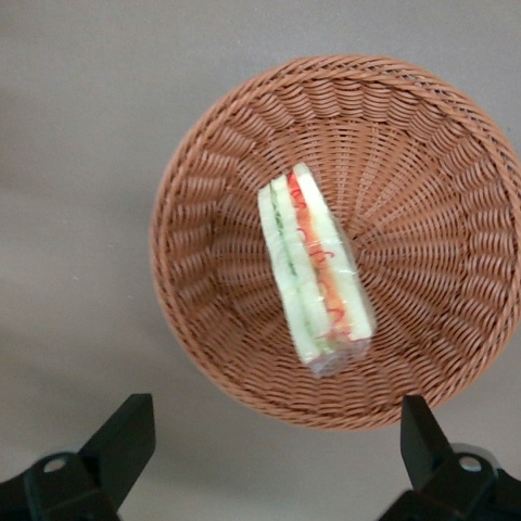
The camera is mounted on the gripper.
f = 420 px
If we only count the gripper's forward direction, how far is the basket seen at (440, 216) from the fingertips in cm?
19.7
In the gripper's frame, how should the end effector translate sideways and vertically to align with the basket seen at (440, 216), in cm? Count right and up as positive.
[11.9, 6.2]
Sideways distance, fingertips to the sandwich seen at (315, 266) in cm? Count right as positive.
1.5
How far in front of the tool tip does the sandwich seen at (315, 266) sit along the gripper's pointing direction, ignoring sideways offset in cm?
12.3
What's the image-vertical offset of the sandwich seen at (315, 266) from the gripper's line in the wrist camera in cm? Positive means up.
3.2
